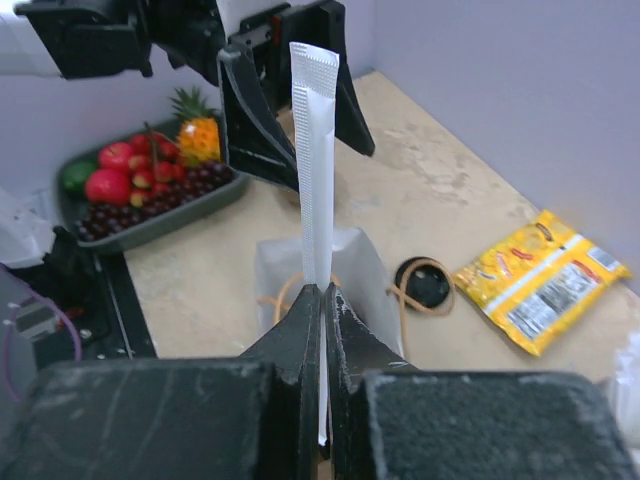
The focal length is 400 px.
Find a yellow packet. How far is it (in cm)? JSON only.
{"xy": [534, 282], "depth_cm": 61.1}
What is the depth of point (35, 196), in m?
0.800
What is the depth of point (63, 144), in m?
0.766
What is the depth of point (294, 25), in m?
0.289
